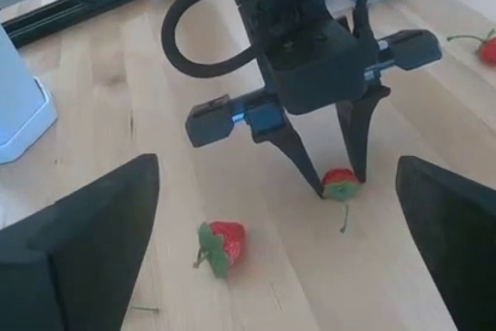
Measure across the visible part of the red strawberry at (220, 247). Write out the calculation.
Real size: about 3.7 cm
Endpoints: (217, 275), (223, 223)
Apparent size = sqrt((223 - 217)^2 + (275 - 223)^2) = 52 px
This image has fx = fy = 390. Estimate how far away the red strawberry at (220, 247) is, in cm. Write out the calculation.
Depth = focal length * real size / apparent size = 390 * 3.7 / 52 = 27.8 cm
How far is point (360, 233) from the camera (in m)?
0.279
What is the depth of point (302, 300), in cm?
25.9
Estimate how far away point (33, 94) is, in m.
0.448
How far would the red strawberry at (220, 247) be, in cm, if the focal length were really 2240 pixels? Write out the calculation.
Depth = focal length * real size / apparent size = 2240 * 3.7 / 52 = 159.4 cm
